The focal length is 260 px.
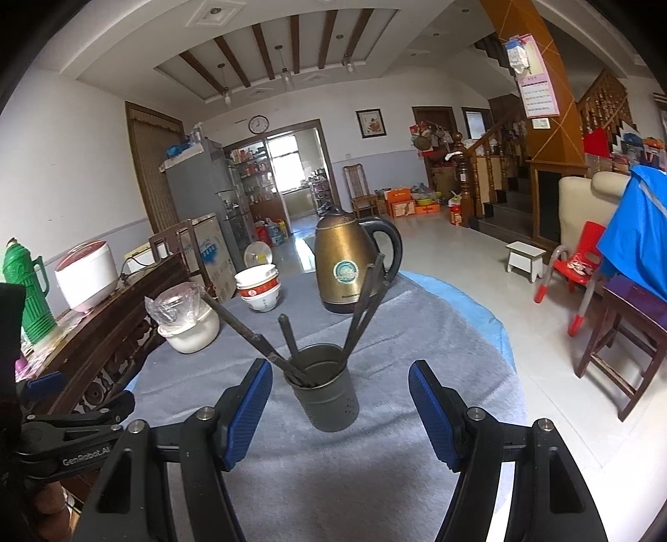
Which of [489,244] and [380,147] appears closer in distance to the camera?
[489,244]

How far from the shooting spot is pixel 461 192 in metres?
2.808

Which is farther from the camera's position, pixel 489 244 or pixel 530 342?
pixel 489 244

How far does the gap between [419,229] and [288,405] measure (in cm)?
322.0

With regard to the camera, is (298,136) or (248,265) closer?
(248,265)

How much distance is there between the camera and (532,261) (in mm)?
1414

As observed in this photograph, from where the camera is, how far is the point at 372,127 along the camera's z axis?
3980 millimetres

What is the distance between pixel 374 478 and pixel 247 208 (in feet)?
13.628

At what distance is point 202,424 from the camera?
2.72 inches

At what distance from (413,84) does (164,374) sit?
5.609m

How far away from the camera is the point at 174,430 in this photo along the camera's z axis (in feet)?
0.223

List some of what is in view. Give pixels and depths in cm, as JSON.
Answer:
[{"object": "chopstick holder", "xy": [324, 390], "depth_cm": 27.1}]

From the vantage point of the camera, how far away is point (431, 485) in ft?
0.690

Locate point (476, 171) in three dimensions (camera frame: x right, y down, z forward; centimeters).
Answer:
(166.0, -147.4, 247.8)

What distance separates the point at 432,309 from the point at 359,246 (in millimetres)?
203

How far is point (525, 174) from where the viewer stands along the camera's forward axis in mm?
2408

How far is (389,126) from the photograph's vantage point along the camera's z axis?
3994 millimetres

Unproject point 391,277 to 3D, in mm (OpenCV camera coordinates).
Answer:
(131, -41, 610)
